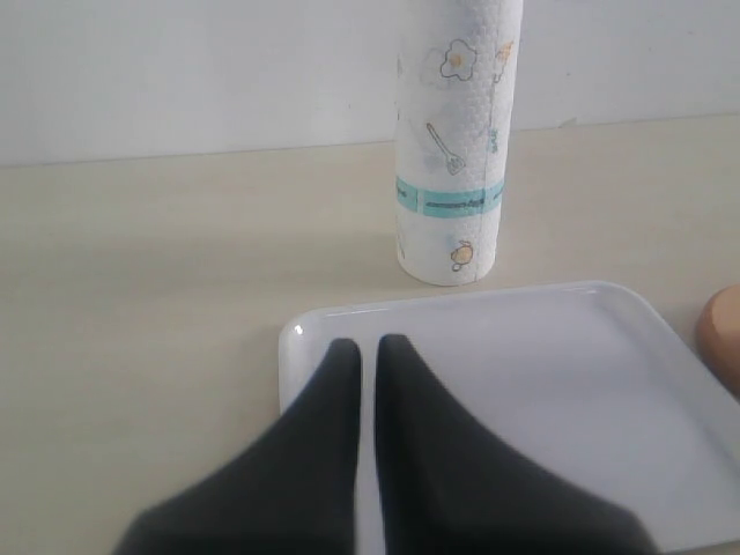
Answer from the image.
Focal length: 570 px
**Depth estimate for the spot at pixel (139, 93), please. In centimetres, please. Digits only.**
61.5

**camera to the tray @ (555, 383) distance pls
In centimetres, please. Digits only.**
35.7

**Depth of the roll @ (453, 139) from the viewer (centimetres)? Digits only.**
37.9

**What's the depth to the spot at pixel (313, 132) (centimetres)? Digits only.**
66.5

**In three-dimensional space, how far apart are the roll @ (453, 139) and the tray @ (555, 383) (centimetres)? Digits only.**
16.9

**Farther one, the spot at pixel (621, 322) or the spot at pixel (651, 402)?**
spot at pixel (621, 322)

